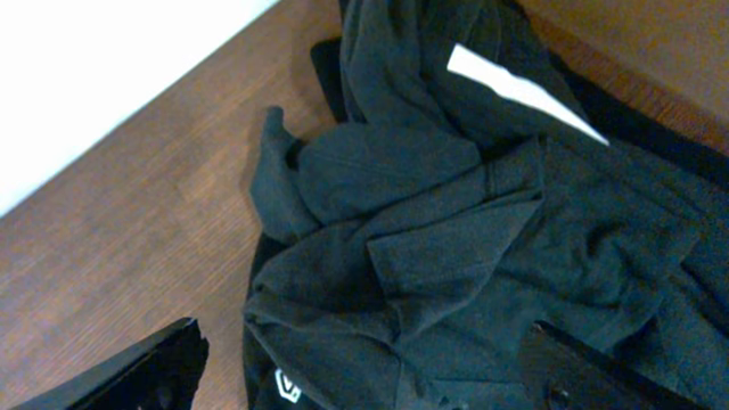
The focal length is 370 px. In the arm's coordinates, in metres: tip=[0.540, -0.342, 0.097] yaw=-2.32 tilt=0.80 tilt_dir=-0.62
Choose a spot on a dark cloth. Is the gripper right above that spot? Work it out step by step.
Dark cloth: at (469, 223)
Spot straight below the gripper: (379, 341)
Gap right in the image ~ 0.041 m
Gap up in the image ~ 0.050 m
Image right, in the arm's axes = (cos(yaw), sin(yaw)) = (cos(-2.32), sin(-2.32)) = (-0.681, -0.732)
Image up, in the arm's axes = (-sin(yaw), cos(yaw)) = (0.732, -0.681)
Move = gap right * image right + gap up * image up = 0.041 * (-0.681, -0.732) + 0.050 * (0.732, -0.681) = (0.009, -0.064) m
Goal = tip + move = (0.540, -0.342) + (0.009, -0.064) = (0.549, -0.406) m
Length of the move = sqrt(0.009**2 + (-0.064)**2) = 0.065 m
Lined up (within 0.02 m)? 0.065 >= 0.02, so no
